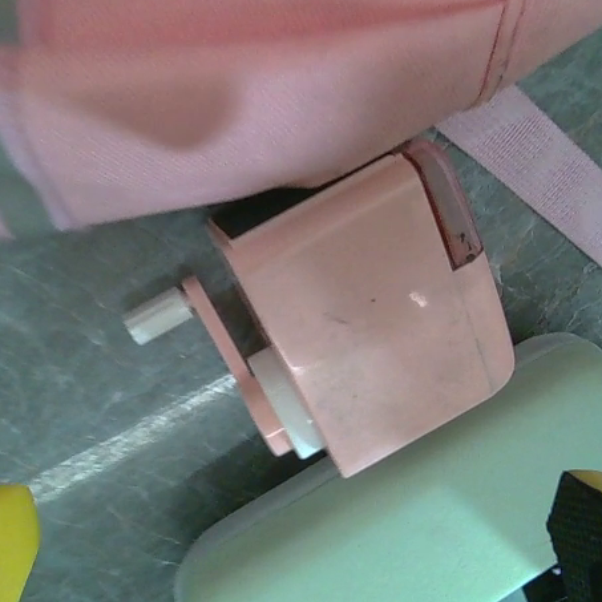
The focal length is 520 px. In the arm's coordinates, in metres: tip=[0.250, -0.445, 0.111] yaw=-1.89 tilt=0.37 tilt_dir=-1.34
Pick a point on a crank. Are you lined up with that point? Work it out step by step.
Crank: pixel (153, 319)
Spot straight below the gripper: (221, 364)
Offset right in the picture ≈ -0.018 m
Offset up in the picture ≈ 0.013 m
Picture right, in the arm's axes = (cos(yaw), sin(yaw)) = (cos(-1.89), sin(-1.89)) = (-0.314, -0.949)
Picture up, in the arm's axes = (-sin(yaw), cos(yaw)) = (0.949, -0.314)
Move = offset right × picture right + offset up × picture up = -0.018 × (-0.314, -0.949) + 0.013 × (0.949, -0.314) = (0.018, 0.013) m
Goal = tip + move = (0.250, -0.445) + (0.018, 0.013) = (0.268, -0.432) m
Distance to move = √(0.018² + 0.013²) = 0.022 m
Lined up (within 0.02 m)? 0.022 ≥ 0.02, so no
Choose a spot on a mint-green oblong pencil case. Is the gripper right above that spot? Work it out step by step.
Mint-green oblong pencil case: pixel (425, 518)
Spot straight below the gripper: (221, 364)
Offset right in the picture ≈ 0.058 m
Offset up in the picture ≈ -0.052 m
Picture right, in the arm's axes = (cos(yaw), sin(yaw)) = (cos(-1.89), sin(-1.89)) = (-0.314, -0.949)
Picture up, in the arm's axes = (-sin(yaw), cos(yaw)) = (0.949, -0.314)
Move = offset right × picture right + offset up × picture up = 0.058 × (-0.314, -0.949) + (-0.052) × (0.949, -0.314) = (-0.068, -0.039) m
Goal = tip + move = (0.250, -0.445) + (-0.068, -0.039) = (0.182, -0.484) m
Distance to move = √((-0.068)² + (-0.039)²) = 0.078 m
Lined up (within 0.02 m)? 0.078 ≥ 0.02, so no
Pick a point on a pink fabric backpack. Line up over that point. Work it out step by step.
Pink fabric backpack: pixel (201, 93)
Spot straight below the gripper: (221, 364)
Offset right in the picture ≈ -0.009 m
Offset up in the picture ≈ 0.071 m
Picture right, in the arm's axes = (cos(yaw), sin(yaw)) = (cos(-1.89), sin(-1.89)) = (-0.314, -0.949)
Picture up, in the arm's axes = (-sin(yaw), cos(yaw)) = (0.949, -0.314)
Move = offset right × picture right + offset up × picture up = -0.009 × (-0.314, -0.949) + 0.071 × (0.949, -0.314) = (0.070, -0.014) m
Goal = tip + move = (0.250, -0.445) + (0.070, -0.014) = (0.320, -0.459) m
Distance to move = √(0.070² + (-0.014)²) = 0.071 m
Lined up already (within 0.02 m)? 0.071 ≥ 0.02, so no
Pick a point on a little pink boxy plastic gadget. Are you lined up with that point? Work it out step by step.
Little pink boxy plastic gadget: pixel (366, 336)
Spot straight below the gripper: (221, 364)
Offset right in the picture ≈ 0.032 m
Offset up in the picture ≈ 0.016 m
Picture right, in the arm's axes = (cos(yaw), sin(yaw)) = (cos(-1.89), sin(-1.89)) = (-0.314, -0.949)
Picture up, in the arm's axes = (-sin(yaw), cos(yaw)) = (0.949, -0.314)
Move = offset right × picture right + offset up × picture up = 0.032 × (-0.314, -0.949) + 0.016 × (0.949, -0.314) = (0.005, -0.035) m
Goal = tip + move = (0.250, -0.445) + (0.005, -0.035) = (0.255, -0.480) m
Distance to move = √(0.005² + (-0.035)²) = 0.035 m
Lined up (within 0.02 m)? 0.035 ≥ 0.02, so no
